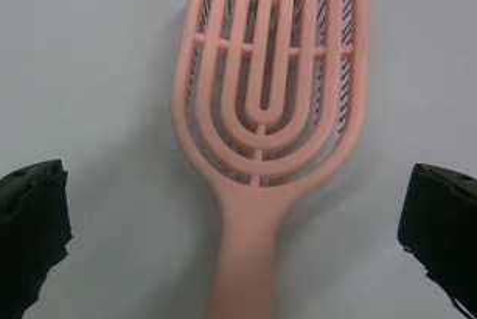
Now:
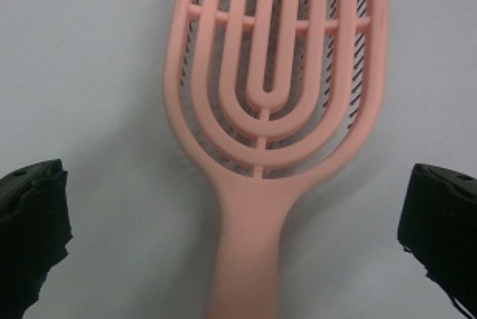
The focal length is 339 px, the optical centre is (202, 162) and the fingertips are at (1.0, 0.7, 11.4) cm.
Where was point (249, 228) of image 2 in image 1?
[247, 233]
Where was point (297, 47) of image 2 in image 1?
[290, 71]
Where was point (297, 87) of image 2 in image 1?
[290, 106]
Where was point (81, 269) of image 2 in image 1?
[86, 272]
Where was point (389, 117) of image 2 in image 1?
[375, 133]
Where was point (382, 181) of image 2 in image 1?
[370, 190]
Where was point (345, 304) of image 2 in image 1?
[337, 303]
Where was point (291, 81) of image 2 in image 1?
[284, 100]
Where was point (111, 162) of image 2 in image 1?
[119, 172]
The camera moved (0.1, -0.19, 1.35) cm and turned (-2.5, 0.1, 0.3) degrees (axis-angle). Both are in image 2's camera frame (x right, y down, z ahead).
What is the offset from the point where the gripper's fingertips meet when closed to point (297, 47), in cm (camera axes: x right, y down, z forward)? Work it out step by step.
In image 1: (290, 71)
Lens distortion: small
Corrected for the turn = (290, 71) rotated by (2.5, -0.1, -0.3) degrees = (290, 55)
Shift in y = 55 - 47 = 8 px, too small to triangulate
Depth ≈ 12.0 cm
Right of the camera = (x - centre x) × depth / focal length = (297 - 202) × 12.0 / 339 = 3.4 cm
Down from the camera = (y - centre y) × depth / focal length = (47 - 162) × 12.0 / 339 = -4.1 cm
Offset = (right, down, depth) - fingertips = (3.4, -4.1, 12.0) - (1.0, 0.7, 11.4) = (2.4, -4.8, 0.6) cm
Between the fingers? no
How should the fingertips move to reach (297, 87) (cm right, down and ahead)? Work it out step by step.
In image 1: (290, 106)
Lens distortion: small
Corrected for the turn = (290, 106) rotated by (2.5, -0.1, -0.3) degrees = (290, 90)
Shift in x = 290 - 297 = -7 px, too small to triangulate
Depth ≈ 12.0 cm
Right of the camera = (x - centre x) × depth / focal length = (297 - 202) × 12.0 / 339 = 3.4 cm
Down from the camera = (y - centre y) × depth / focal length = (87 - 162) × 12.0 / 339 = -2.7 cm
Offset = (right, down, depth) - fingertips = (3.4, -2.7, 12.0) - (1.0, 0.7, 11.4) = (2.4, -3.4, 0.6) cm
Between the fingers? no
